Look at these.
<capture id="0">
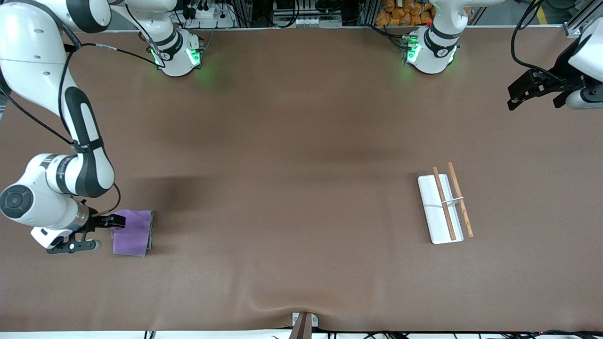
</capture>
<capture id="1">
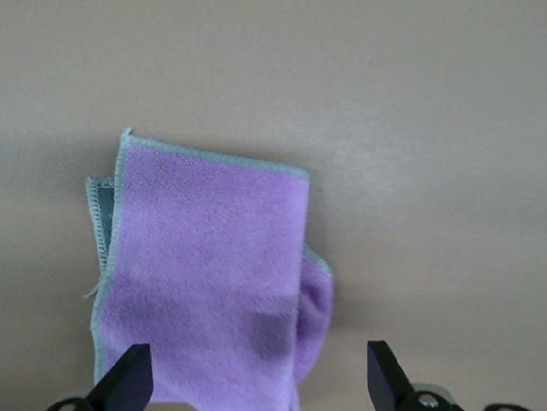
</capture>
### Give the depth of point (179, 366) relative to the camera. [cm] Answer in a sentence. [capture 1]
I'd estimate 20.2 cm.

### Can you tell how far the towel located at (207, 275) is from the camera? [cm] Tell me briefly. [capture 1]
Estimated at 20.0 cm.

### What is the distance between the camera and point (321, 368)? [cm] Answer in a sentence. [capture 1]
It's about 21.4 cm away.

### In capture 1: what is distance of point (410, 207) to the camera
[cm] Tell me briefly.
Estimated at 20.8 cm.

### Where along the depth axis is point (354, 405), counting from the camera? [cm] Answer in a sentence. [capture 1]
Its depth is about 21.6 cm.

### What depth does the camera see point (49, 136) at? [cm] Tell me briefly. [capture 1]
Estimated at 20.1 cm.

